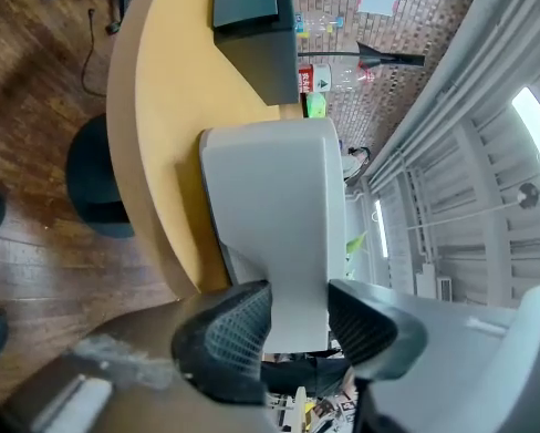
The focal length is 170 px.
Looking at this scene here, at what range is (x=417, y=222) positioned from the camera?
216.8cm

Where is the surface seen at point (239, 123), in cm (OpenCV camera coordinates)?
(-3.6, -10.0, 16.6)

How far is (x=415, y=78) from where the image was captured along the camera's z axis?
1060 millimetres

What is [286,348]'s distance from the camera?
0.449ft

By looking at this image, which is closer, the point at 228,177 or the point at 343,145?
the point at 228,177

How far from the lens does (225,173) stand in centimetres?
8.7

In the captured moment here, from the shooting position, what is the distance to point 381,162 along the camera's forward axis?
2.870 metres

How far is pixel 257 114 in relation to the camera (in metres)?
0.234

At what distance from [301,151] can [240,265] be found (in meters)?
0.090

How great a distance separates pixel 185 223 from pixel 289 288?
0.080m

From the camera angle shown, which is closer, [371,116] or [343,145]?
[371,116]

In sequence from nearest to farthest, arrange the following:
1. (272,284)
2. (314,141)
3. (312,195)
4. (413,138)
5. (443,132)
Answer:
(314,141)
(312,195)
(272,284)
(443,132)
(413,138)

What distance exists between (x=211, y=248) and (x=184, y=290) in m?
0.037

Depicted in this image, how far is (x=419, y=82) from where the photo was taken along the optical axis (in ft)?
3.576

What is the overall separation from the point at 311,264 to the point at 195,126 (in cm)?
11.5

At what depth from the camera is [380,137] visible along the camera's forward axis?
2.247m

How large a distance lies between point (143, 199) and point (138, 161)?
1.8 centimetres

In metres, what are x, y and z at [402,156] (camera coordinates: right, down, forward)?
(2.175, -0.950, 2.136)

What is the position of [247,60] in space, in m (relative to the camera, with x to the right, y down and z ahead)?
(-0.028, -0.152, 0.125)

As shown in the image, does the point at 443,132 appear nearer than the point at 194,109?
No

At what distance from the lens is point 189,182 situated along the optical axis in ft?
0.317

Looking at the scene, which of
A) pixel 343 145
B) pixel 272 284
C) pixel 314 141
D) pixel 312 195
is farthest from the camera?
pixel 343 145

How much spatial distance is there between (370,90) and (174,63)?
7.462 feet
